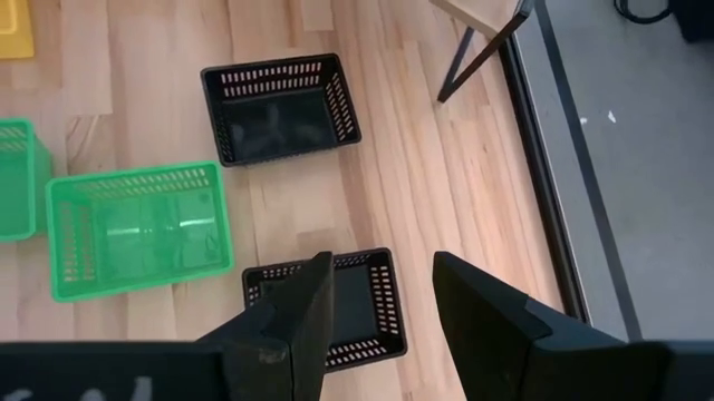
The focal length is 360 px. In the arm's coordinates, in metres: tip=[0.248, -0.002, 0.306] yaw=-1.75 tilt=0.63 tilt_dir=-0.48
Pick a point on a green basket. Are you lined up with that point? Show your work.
Green basket: pixel (140, 232)
Where the gripper would land if lowered straight down: (302, 282)
Error right in the image: about -0.177 m
Error up in the image: about 0.051 m
Image right, in the arm's axes = (cos(yaw), sin(yaw)) = (cos(-1.75), sin(-1.75)) = (-0.178, -0.984)
Image up, in the arm's axes = (-sin(yaw), cos(yaw)) = (0.984, -0.178)
Move = error right * image right + error up * image up = -0.177 * (-0.178, -0.984) + 0.051 * (0.984, -0.178) = (0.082, 0.165) m
Goal = tip + move = (0.248, -0.002) + (0.082, 0.165) = (0.330, 0.163) m
Length of the move = sqrt(0.082^2 + 0.165^2) = 0.184 m
Lined up (within 0.02 m)? 0.184 >= 0.02, so no
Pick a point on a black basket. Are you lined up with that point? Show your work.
Black basket: pixel (281, 109)
Where the gripper would land if lowered straight down: (302, 282)
Error right in the image: about -0.035 m
Error up in the image: about 0.211 m
Image right, in the arm's axes = (cos(yaw), sin(yaw)) = (cos(-1.75), sin(-1.75)) = (-0.178, -0.984)
Image up, in the arm's axes = (-sin(yaw), cos(yaw)) = (0.984, -0.178)
Move = error right * image right + error up * image up = -0.035 * (-0.178, -0.984) + 0.211 * (0.984, -0.178) = (0.214, -0.003) m
Goal = tip + move = (0.248, -0.002) + (0.214, -0.003) = (0.462, -0.005) m
Length of the move = sqrt(0.214^2 + (-0.003)^2) = 0.214 m
Lined up (within 0.02 m)? 0.214 >= 0.02, so no
